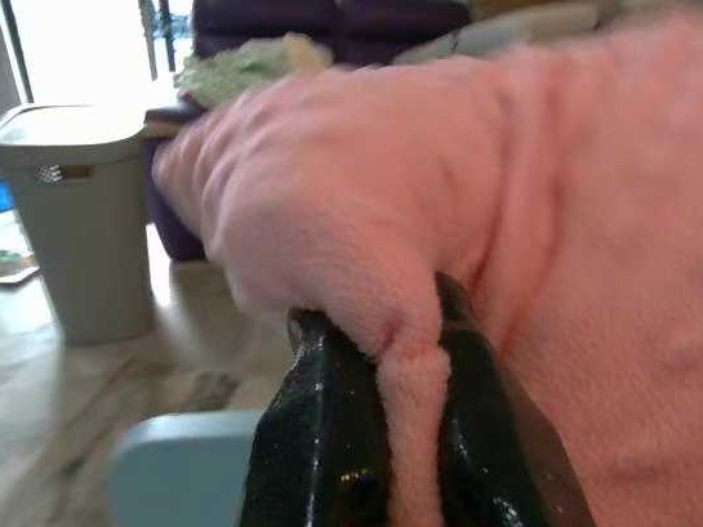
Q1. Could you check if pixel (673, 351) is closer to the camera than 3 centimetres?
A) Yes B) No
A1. B

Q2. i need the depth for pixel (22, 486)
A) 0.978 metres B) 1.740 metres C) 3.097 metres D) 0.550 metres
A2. A

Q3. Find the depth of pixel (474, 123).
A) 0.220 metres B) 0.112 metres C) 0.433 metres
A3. B

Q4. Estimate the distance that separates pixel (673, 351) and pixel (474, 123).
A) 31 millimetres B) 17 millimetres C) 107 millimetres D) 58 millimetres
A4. D

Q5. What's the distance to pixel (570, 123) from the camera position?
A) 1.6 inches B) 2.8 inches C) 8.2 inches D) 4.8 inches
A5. D

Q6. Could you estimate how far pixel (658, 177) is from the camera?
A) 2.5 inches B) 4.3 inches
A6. B

